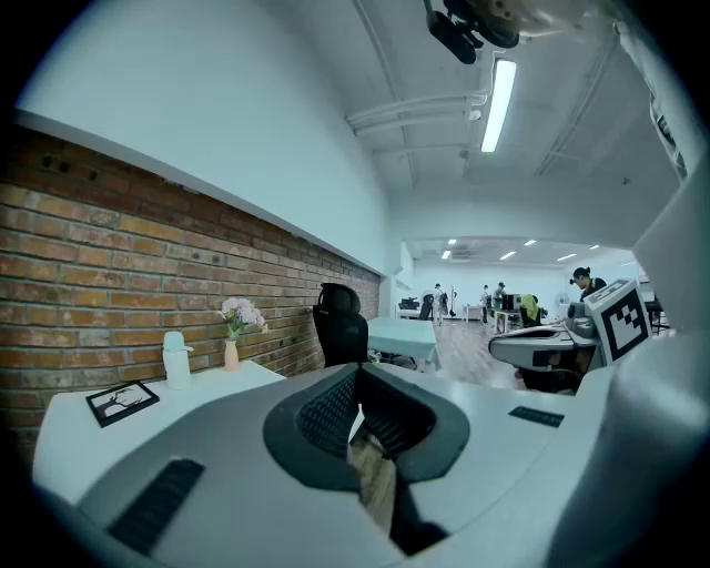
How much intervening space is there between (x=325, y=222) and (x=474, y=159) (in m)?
2.712

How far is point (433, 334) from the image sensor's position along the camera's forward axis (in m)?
1.401

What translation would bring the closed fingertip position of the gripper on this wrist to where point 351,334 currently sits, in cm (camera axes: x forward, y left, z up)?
(71.1, 3.2, -20.4)

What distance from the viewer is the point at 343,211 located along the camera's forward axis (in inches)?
49.27

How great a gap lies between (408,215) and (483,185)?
144.3 cm

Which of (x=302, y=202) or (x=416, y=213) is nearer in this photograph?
(x=302, y=202)

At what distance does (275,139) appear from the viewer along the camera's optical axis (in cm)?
57.8

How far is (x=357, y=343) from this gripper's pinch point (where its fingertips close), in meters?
0.731

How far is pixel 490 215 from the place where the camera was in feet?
7.071

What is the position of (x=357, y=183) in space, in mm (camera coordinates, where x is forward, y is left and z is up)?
(1514, -19, 991)

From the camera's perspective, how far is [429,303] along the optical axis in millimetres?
2499

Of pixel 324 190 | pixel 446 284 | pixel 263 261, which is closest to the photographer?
pixel 263 261

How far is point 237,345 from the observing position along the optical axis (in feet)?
2.075

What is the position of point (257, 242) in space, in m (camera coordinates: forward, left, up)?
(0.737, 0.477, 0.201)

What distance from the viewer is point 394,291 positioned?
2.912m

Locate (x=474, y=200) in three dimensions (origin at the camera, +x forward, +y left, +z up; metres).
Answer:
(2.278, -1.969, 1.389)

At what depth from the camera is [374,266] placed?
81.02 inches

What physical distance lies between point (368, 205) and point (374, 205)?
23.1cm

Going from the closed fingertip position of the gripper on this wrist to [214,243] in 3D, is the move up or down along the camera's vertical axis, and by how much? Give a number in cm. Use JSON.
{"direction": "up", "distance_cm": 21.2}

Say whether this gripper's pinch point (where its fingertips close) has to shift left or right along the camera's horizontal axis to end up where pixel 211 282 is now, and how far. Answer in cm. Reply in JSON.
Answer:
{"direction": "left", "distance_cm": 57.1}

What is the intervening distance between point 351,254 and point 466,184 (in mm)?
2610

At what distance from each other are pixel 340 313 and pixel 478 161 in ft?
10.221

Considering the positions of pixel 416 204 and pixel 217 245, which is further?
pixel 416 204

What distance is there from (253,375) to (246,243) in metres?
0.569

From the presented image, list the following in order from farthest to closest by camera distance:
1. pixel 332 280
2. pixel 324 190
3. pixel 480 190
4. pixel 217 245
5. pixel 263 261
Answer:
1. pixel 480 190
2. pixel 332 280
3. pixel 324 190
4. pixel 263 261
5. pixel 217 245

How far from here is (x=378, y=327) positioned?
1652 mm
